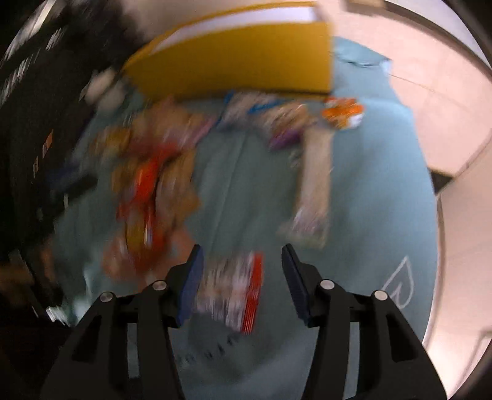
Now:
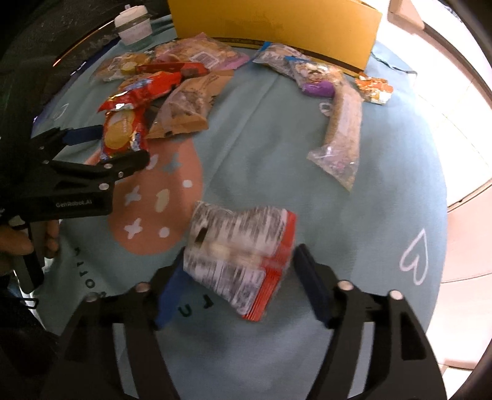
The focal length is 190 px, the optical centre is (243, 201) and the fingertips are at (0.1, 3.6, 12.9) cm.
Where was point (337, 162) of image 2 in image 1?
[306, 226]
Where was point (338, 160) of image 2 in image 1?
[307, 224]
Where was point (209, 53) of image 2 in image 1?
[178, 127]
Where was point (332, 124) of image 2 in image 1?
[299, 186]
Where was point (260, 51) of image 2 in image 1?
[223, 110]
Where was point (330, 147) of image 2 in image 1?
[298, 214]
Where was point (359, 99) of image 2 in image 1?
[327, 137]
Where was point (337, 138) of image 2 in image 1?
[304, 203]
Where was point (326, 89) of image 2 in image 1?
[291, 139]
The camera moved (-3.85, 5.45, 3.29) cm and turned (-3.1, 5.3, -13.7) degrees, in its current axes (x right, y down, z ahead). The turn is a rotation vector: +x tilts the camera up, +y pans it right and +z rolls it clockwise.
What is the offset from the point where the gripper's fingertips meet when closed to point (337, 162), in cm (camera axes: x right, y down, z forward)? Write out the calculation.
Match in image 1: (306, 226)
Lens distortion: too large to triangulate
Depth ~ 12.8 cm
Right of the camera ~ 7.0 cm
Down from the camera ~ -2.9 cm
Offset = (right, down, depth) - fingertips = (7.0, -2.9, 12.8) - (0.1, 3.6, 12.9) = (6.9, -6.5, -0.1) cm
Would closing now pinch that exact spot? no
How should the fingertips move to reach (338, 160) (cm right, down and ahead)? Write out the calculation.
Match in image 1: (307, 224)
Lens distortion: too large to triangulate
Depth ~ 12.8 cm
Right of the camera ~ 7.2 cm
Down from the camera ~ -3.1 cm
Offset = (right, down, depth) - fingertips = (7.2, -3.1, 12.8) - (0.1, 3.6, 12.9) = (7.1, -6.7, -0.1) cm
Would closing now pinch that exact spot? no
